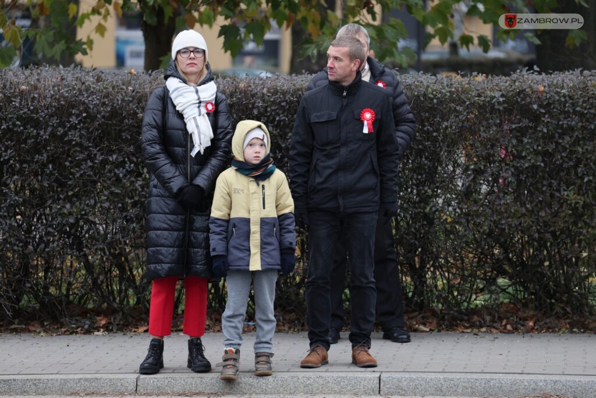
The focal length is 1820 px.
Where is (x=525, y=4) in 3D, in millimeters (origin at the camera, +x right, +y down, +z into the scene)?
(2595, -2214, 20703)

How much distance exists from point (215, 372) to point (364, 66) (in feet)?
8.22

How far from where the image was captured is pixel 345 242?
39.4 ft

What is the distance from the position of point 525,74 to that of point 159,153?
11.8 ft

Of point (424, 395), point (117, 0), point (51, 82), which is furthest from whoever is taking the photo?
point (117, 0)

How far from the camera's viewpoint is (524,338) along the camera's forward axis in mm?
13727

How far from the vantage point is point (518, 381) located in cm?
1111

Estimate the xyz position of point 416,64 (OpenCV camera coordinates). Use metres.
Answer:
(2.91, -3.29, 44.62)

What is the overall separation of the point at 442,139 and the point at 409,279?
1.30 metres

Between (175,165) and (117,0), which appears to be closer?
(175,165)

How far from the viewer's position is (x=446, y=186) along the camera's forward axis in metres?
13.8

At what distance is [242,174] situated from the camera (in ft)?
36.6

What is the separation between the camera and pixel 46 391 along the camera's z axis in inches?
458

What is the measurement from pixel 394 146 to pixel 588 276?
2.84 meters

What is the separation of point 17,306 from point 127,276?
0.95m

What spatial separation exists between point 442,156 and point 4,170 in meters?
3.35

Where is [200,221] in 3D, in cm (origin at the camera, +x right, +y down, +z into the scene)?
(-62, 14, 1148)

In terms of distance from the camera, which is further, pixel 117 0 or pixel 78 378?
pixel 117 0

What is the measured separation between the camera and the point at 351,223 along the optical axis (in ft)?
38.6

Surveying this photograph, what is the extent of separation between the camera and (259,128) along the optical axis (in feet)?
36.7

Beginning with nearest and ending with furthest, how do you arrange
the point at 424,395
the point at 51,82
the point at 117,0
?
the point at 424,395 < the point at 51,82 < the point at 117,0

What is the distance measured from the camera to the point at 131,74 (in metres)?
14.5

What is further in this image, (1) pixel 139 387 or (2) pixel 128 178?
(2) pixel 128 178
